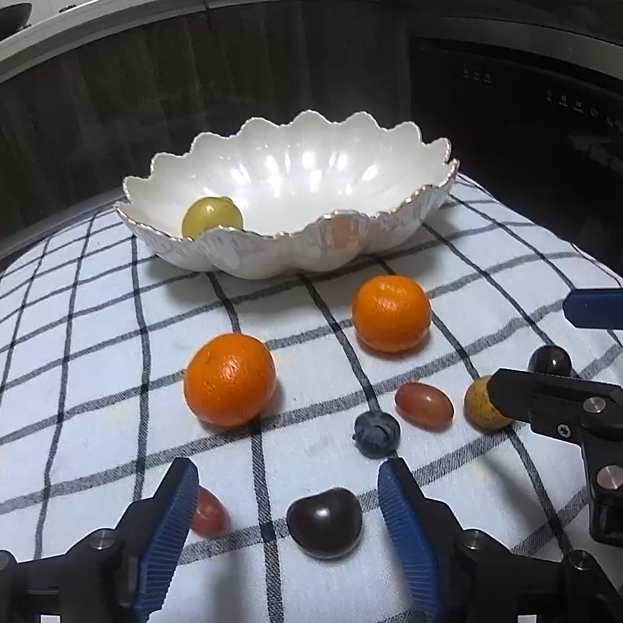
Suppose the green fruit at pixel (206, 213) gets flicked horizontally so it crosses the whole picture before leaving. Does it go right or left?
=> right
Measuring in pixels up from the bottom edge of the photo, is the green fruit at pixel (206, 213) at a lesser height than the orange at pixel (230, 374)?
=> no
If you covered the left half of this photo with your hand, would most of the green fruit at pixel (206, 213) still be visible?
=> no
